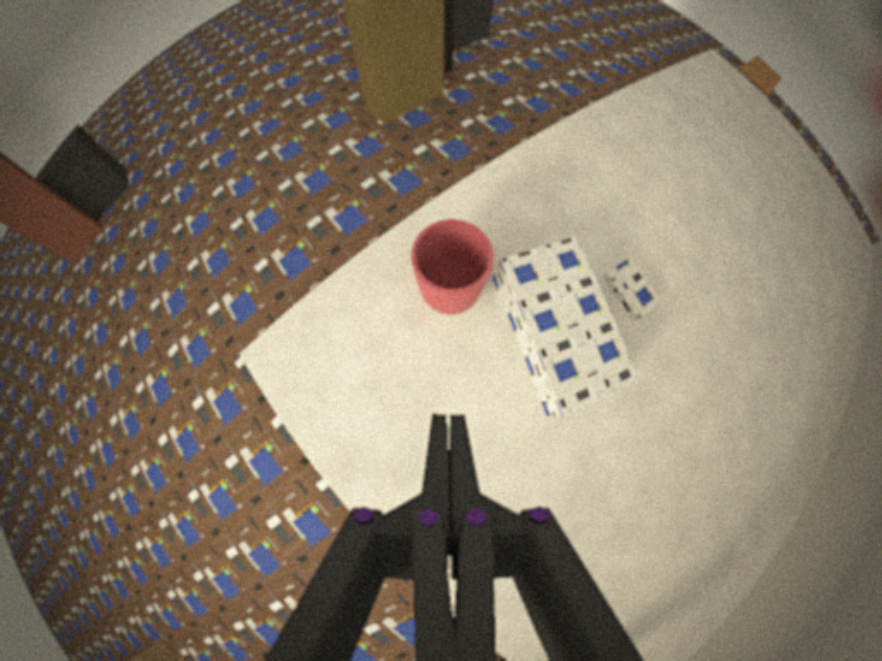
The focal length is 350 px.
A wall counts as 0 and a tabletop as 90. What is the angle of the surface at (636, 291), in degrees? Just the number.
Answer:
90
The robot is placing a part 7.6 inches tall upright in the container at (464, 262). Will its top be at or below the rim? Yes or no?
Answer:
No
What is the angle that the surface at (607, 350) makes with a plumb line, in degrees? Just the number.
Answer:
90
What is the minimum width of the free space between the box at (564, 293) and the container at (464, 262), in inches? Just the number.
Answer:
0.5
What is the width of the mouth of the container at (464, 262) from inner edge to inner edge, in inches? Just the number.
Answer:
3.3
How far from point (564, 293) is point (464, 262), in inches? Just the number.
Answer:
6.0
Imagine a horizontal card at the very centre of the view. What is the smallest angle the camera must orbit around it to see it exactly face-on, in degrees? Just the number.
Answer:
13
